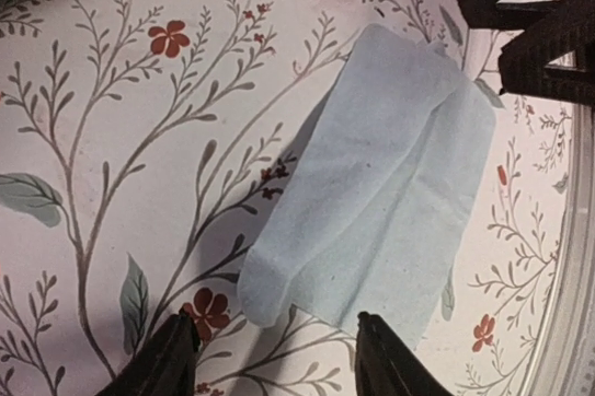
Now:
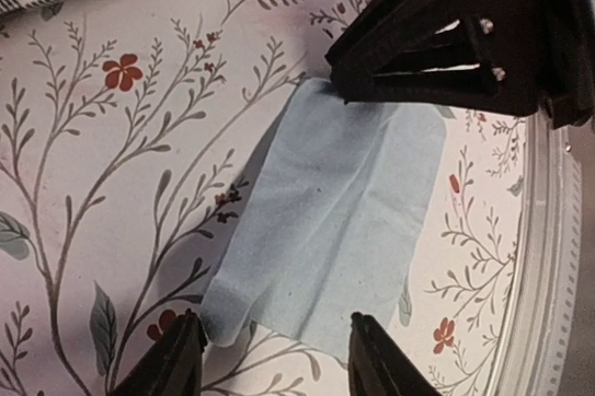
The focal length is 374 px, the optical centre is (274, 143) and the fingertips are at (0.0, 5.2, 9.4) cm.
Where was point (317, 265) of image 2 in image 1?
[362, 249]
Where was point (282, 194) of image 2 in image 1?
[329, 167]
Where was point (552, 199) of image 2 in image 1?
out of view
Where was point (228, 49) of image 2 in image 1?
[279, 21]
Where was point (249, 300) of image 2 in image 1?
[289, 274]
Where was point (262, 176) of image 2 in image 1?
[309, 148]
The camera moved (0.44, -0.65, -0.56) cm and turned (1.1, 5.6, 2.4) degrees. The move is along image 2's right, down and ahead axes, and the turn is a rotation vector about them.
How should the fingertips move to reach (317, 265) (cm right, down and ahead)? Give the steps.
Same point in image 1: (362, 249)
Lens distortion: small
Without the rotation = (362, 249) rotated by (-1.1, -5.6, -2.4) degrees = (329, 252)
Shift in y = 252 - 265 = -13 px
Pixels from centre = 252 - 143 = 109 px
Depth = (focal length · move down - pixels from centre · move ahead) / shift = (374 · (-0.65) - 109 · (-0.56)) / (-13) = (-243.1 - (-61.04)) / (-13) = -182.06 / (-13) = 14.0 cm
Right of the camera ≈ 1.7 cm
Down from the camera ≈ 4.8 cm
From the fingertips = (right, down, depth) - fingertips = (1.7, 4.8, 14.0) - (0.0, 5.2, 9.4) = (1.7, -0.4, 4.6) cm
If I closed now, would that point be between the fingertips? no
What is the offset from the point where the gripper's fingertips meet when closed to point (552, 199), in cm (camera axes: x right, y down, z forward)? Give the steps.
Same point in image 1: out of view, so can't triangulate
Depth by eye ≈ 24.1 cm
Right of the camera ≈ 22.4 cm
Down from the camera ≈ 4.5 cm
From the fingertips = (right, down, depth) - fingertips = (22.4, 4.5, 24.1) - (0.0, 5.2, 9.4) = (22.4, -0.7, 14.7) cm
If I closed now, would that point be between the fingertips? no
